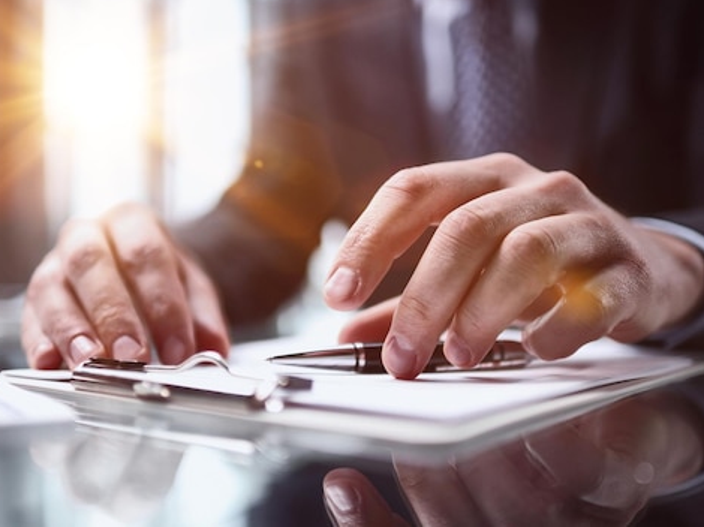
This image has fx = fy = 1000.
Q1. Measure the clipboard clip for me, longest side.
A1. around 11.1cm

Q2. The black pen — how long is it?
A2. around 14.5cm

Q3. Quick one: depth of the clipboard clip?
A3. around 46.5cm

Q4. I want the one farther from the camera, the black pen or the clipboard.
A4. the black pen

